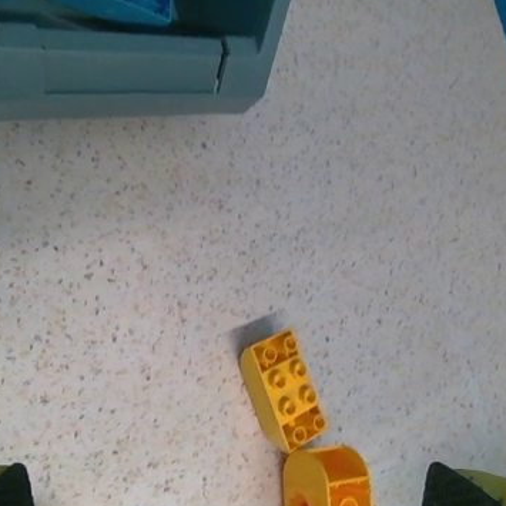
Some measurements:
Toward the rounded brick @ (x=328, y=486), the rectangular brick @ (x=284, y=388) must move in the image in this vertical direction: down.
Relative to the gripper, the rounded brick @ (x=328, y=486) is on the right.
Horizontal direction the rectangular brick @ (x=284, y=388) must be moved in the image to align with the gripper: left.
